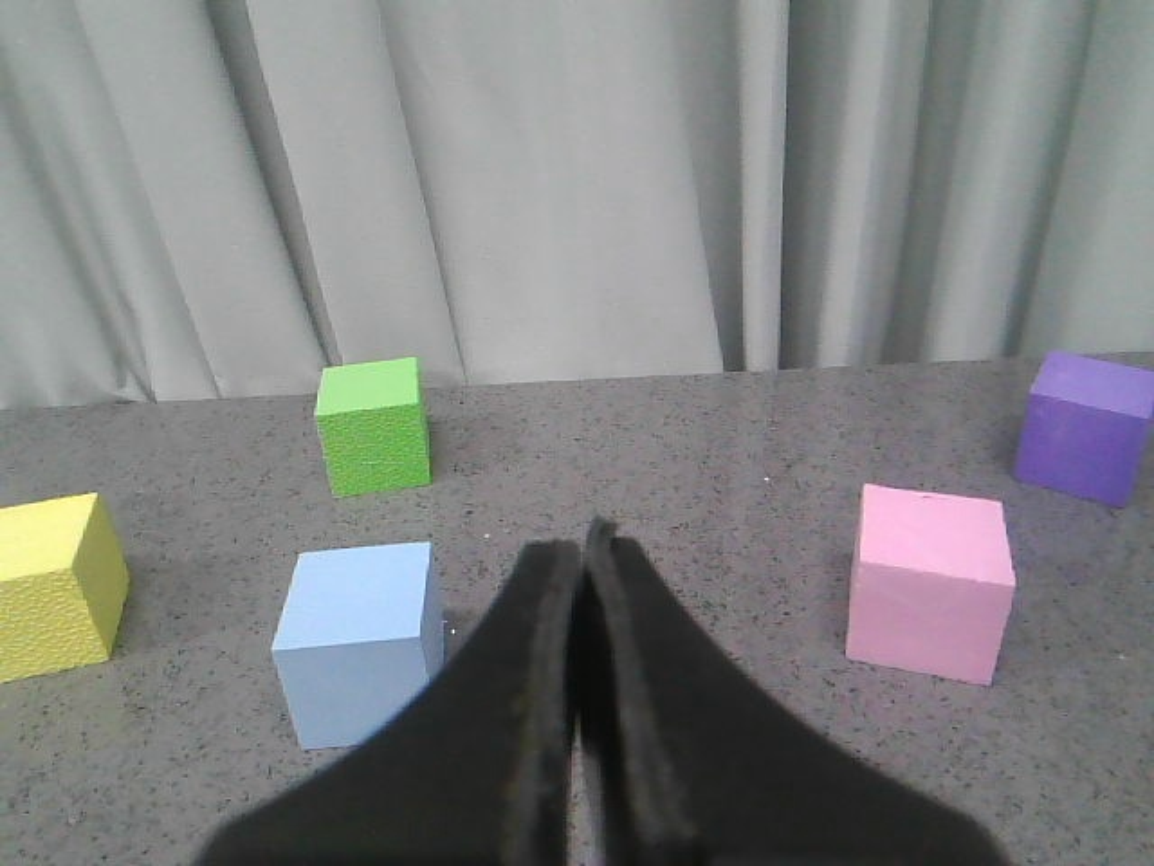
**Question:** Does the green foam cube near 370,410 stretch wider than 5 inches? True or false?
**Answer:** False

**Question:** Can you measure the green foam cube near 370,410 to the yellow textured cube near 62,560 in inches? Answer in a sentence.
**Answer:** distance from the green foam cube near 370,410 to the yellow textured cube near 62,560 is roughly 6.9 inches

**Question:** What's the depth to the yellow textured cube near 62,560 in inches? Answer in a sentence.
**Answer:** As far as I can tell, the yellow textured cube near 62,560 is 16.4 inches from the camera.

